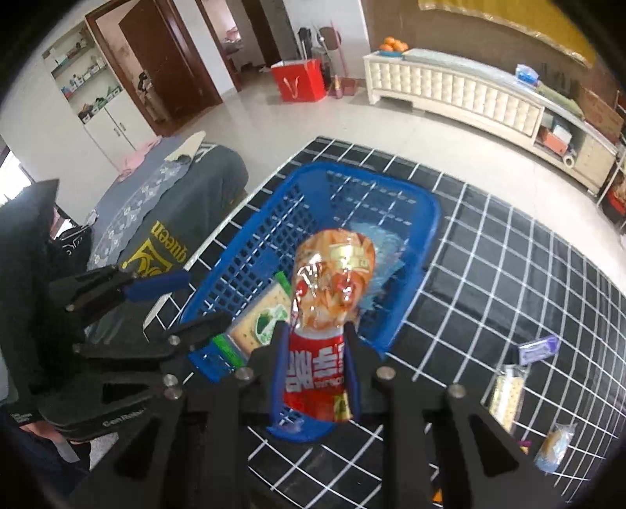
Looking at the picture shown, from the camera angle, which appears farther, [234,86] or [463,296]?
[234,86]

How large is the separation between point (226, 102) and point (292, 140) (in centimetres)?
160.7

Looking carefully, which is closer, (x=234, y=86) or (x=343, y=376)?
(x=343, y=376)

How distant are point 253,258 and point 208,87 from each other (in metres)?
2.851

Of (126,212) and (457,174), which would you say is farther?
(457,174)

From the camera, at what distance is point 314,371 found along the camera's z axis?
0.102 m

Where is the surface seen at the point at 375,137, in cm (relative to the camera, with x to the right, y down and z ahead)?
(34.3, -71.9, 115.8)

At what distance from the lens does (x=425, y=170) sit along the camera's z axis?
0.390 meters

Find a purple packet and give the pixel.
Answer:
(536, 349)

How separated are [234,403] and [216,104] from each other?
3081mm

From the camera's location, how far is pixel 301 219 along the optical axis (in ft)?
0.995

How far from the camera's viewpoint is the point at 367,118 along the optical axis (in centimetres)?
127.9

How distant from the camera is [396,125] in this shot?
1.179 metres

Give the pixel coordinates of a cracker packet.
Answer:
(507,392)

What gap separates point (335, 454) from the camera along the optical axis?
0.713 feet

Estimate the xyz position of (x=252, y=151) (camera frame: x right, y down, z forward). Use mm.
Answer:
(-392, -736, 1366)

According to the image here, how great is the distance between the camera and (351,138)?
1196 millimetres

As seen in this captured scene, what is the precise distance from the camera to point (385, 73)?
1084mm

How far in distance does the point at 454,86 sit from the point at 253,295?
149.9 cm
